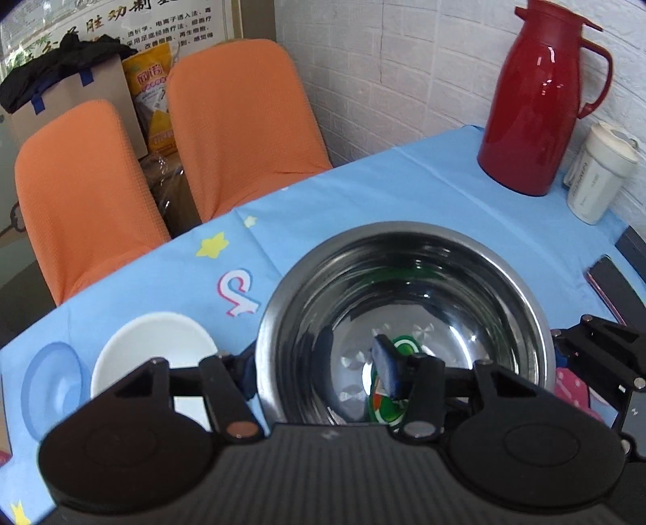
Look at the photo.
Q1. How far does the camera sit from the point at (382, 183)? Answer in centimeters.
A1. 37.4

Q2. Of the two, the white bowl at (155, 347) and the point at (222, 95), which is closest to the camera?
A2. white bowl at (155, 347)

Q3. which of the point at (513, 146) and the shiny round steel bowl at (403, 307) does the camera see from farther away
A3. point at (513, 146)

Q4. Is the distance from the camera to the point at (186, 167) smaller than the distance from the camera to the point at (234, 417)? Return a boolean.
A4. False

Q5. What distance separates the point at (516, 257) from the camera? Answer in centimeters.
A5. 29.5

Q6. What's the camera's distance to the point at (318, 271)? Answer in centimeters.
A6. 14.4

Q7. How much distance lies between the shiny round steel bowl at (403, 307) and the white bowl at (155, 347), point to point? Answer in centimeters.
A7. 19.2

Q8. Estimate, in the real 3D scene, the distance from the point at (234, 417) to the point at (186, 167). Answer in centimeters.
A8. 71.2

